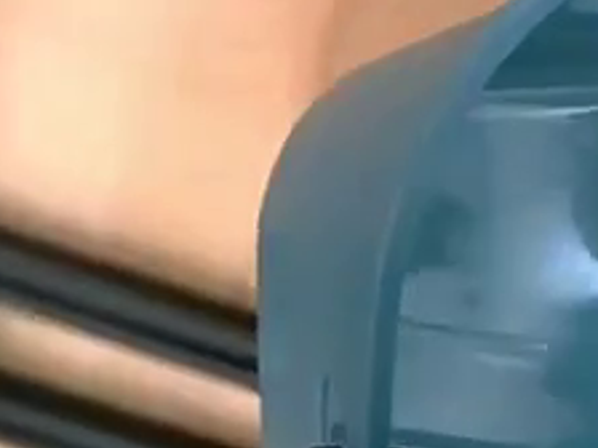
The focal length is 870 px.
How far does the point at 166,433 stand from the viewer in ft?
0.964

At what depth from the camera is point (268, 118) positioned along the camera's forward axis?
0.272 m

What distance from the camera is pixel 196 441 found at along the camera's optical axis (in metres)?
0.294

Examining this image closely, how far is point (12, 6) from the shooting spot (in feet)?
0.879

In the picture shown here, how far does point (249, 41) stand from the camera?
0.873 ft

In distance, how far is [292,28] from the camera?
0.264m

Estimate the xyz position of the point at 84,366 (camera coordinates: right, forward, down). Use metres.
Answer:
(-0.073, 0.289, 0.049)

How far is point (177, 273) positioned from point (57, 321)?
42 mm

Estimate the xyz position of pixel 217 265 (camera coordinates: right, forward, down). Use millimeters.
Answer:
(-27, 286, 14)

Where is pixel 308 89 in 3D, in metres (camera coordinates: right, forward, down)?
(0.003, 0.269, -0.040)

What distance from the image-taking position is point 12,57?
0.893 ft

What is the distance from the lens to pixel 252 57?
267 millimetres

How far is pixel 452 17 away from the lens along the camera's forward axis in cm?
26.0

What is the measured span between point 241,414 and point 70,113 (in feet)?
0.370

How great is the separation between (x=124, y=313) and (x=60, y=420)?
1.81 inches
